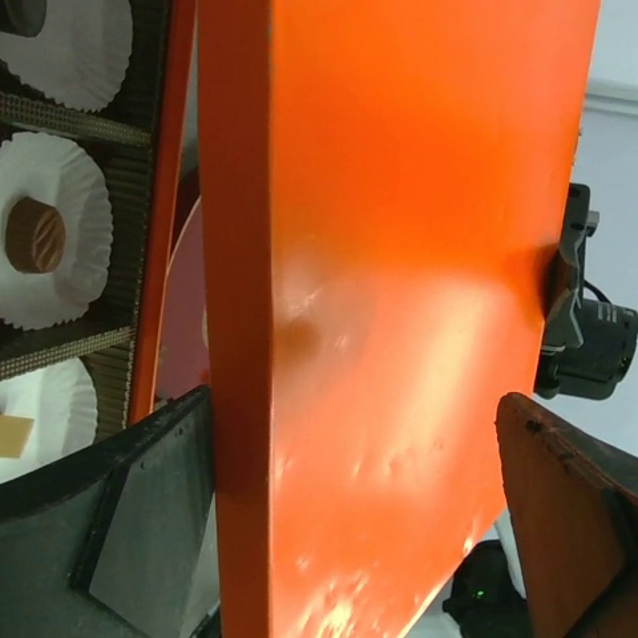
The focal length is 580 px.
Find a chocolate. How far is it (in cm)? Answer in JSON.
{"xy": [36, 226], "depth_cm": 27.1}
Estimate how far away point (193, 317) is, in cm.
47.5
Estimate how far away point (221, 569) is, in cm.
14.3
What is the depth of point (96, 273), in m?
0.310
